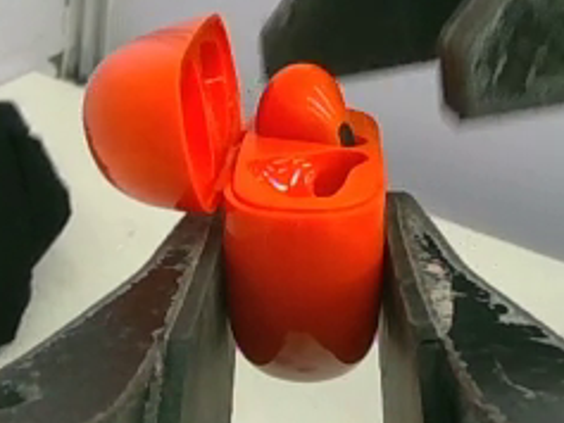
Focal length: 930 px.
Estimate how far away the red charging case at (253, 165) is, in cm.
11.9
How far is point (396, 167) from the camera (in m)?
0.89
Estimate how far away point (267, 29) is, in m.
0.19
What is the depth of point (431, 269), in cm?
10.9
